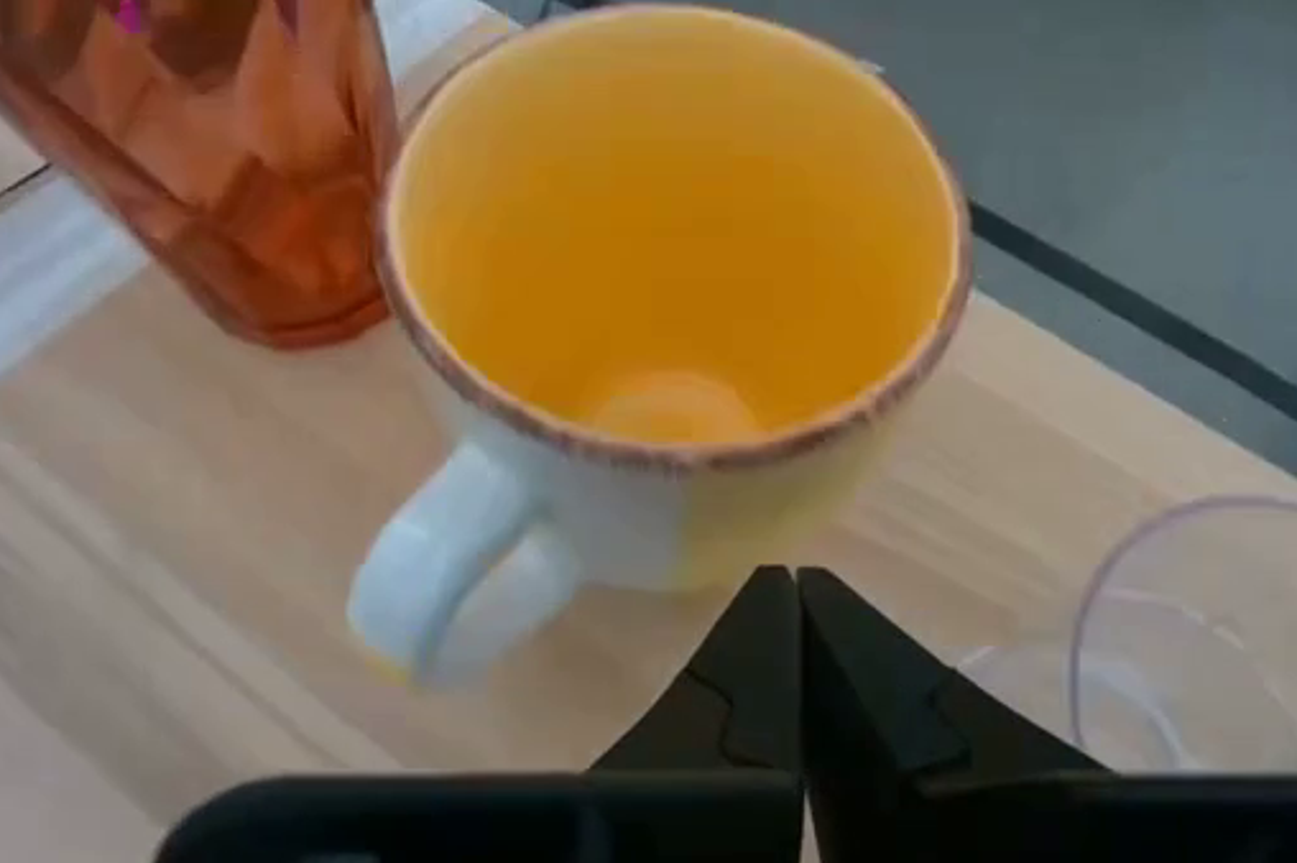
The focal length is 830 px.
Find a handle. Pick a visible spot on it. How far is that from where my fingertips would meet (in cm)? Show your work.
Where the fingertips would meet: at (806, 599), depth ≈ 10.9 cm
Handle: at (468, 575), depth ≈ 11.6 cm
Forward = object depth - fingertip depth = 11.6 - 10.9 = 0.7 cm
Right of the fingertips ≈ -4.7 cm
Down from the fingertips ≈ -0.2 cm
Distance = √(forward² + right² + down²) = √(0.7² + (-4.7)² + (-0.2)²) = 4.8 cm
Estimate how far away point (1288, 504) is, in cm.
22.1
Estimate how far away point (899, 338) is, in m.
0.129
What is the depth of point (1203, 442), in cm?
22.7
